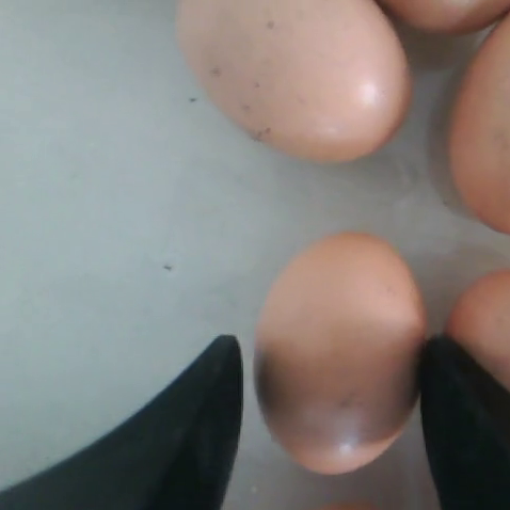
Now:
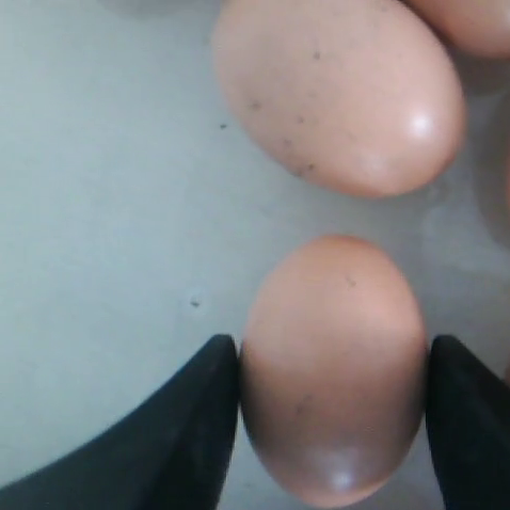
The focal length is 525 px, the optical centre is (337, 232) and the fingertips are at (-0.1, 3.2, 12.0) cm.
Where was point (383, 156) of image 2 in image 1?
[335, 120]
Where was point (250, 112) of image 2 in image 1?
[211, 78]
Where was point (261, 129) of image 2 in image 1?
[223, 96]
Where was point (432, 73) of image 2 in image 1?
[377, 42]
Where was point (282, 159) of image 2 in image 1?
[243, 124]
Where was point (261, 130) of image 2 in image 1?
[223, 97]
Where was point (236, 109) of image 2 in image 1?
[199, 77]
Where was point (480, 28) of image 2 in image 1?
[420, 1]
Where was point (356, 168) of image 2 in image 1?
[310, 131]
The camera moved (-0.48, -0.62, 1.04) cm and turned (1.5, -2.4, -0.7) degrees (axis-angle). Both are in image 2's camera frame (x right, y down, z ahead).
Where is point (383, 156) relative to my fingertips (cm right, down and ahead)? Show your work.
In image 1: (335, 120)
Lens distortion: small
Corrected for the turn = (335, 120) rotated by (-1.5, 2.4, 0.7) degrees = (358, 134)
Parallax in x = 358 - 383 = -25 px
Pixels from centre = 358 - 337 = 21 px
Depth = (focal length · move right - pixels from centre · move ahead) / parallax = (525 · (-0.48) - 21 · 1.04) / (-25) = (-252 - 21.84) / (-25) = -273.84 / (-25) = 11.0 cm
Right of the camera = (x - centre x) · depth / focal length = (383 - 337) · 11.0 / 525 = 1.0 cm
Down from the camera = (y - centre y) · depth / focal length = (156 - 232) · 11.0 / 525 = -1.6 cm
From the fingertips = (right, down, depth) - fingertips = (1.0, -1.6, 11.0) - (-0.1, 3.2, 12.0) = (1.1, -4.8, -1.0) cm
Would closing now pinch that exact spot? no
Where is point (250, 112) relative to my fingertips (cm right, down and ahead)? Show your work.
In image 1: (211, 78)
Lens distortion: small
Corrected for the turn = (211, 78) rotated by (-1.5, 2.4, 0.7) degrees = (237, 93)
Parallax in y = 93 - 112 = -19 px
Pixels from centre = 93 - 232 = -139 px
Depth = (focal length · move down - pixels from centre · move ahead) / parallax = (525 · (-0.62) - (-139) · 1.04) / (-19) = (-325.5 - (-144.56)) / (-19) = -180.94 / (-19) = 9.5 cm
Right of the camera = (x - centre x) · depth / focal length = (250 - 337) · 9.5 / 525 = -1.6 cm
Down from the camera = (y - centre y) · depth / focal length = (112 - 232) · 9.5 / 525 = -2.2 cm
From the fingertips = (right, down, depth) - fingertips = (-1.6, -2.2, 9.5) - (-0.1, 3.2, 12.0) = (-1.5, -5.4, -2.5) cm
Would closing now pinch that exact spot? no
